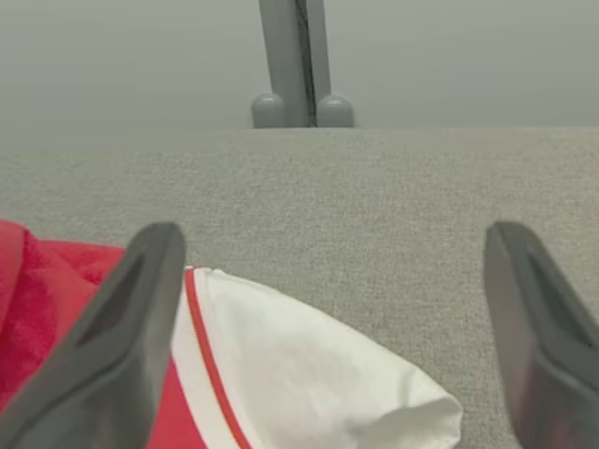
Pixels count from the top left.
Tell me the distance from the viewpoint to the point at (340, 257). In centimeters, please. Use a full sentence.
In camera coordinates, the point at (340, 257) has a depth of 34.7 cm.
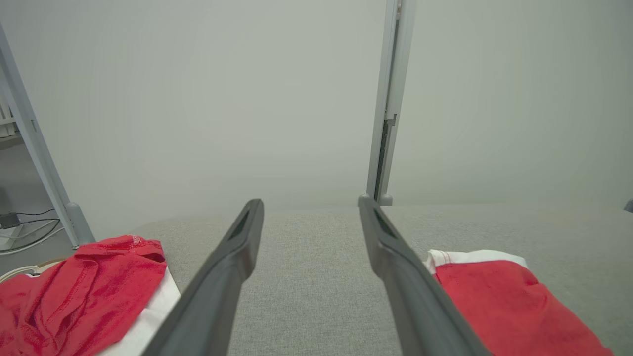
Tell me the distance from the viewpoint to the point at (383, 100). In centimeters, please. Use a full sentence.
In camera coordinates, the point at (383, 100) has a depth of 70.3 cm.
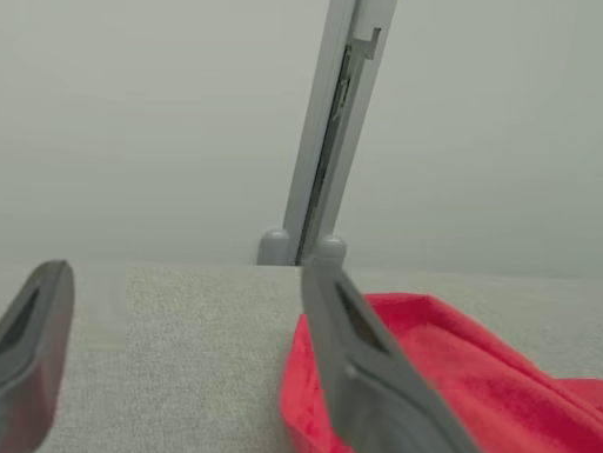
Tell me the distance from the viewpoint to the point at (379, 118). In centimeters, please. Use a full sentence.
In camera coordinates, the point at (379, 118) has a depth of 72.9 cm.
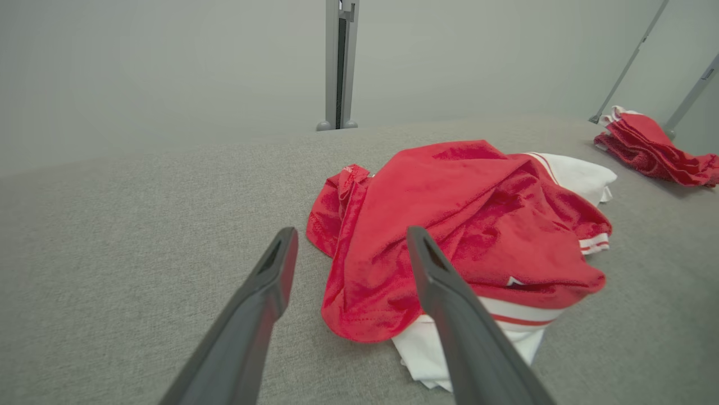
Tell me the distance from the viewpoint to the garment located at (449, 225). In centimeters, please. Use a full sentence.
In camera coordinates, the garment located at (449, 225) has a depth of 19.4 cm.
